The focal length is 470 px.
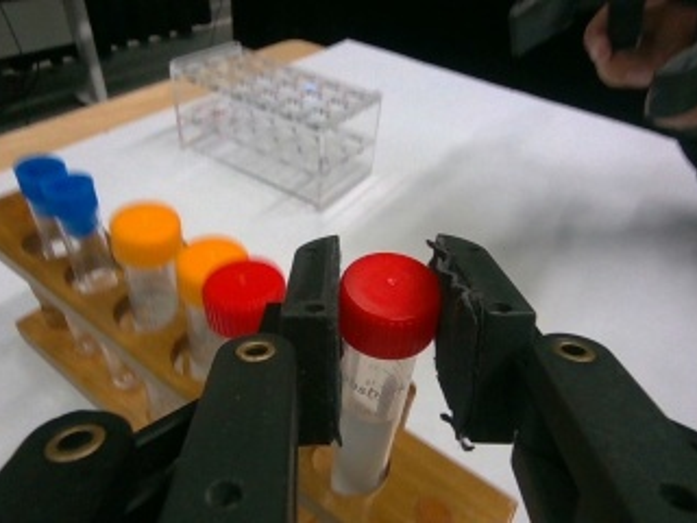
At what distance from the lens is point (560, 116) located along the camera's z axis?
0.553 meters

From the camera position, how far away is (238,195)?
0.376m

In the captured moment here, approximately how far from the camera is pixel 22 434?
216 millimetres

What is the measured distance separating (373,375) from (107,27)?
255.9 cm

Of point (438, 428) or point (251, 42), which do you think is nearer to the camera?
point (438, 428)

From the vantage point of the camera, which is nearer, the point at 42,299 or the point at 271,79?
the point at 42,299

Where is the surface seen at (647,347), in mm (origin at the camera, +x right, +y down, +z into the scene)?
(186, 54, 295)

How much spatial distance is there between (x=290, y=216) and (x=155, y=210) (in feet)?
0.706

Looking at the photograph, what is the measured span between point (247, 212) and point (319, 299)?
294mm

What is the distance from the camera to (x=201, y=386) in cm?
14.8

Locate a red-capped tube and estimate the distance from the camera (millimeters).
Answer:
(386, 312), 86 millimeters

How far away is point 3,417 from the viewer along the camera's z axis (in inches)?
8.71

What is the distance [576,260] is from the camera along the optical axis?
353mm

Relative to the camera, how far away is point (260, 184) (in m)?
0.391

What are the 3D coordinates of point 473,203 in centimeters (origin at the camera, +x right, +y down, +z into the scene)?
(10.5, -4.8, 39.8)

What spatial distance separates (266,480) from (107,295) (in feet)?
0.486

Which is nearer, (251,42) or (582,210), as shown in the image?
(582,210)

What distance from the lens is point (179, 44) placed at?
2387 mm
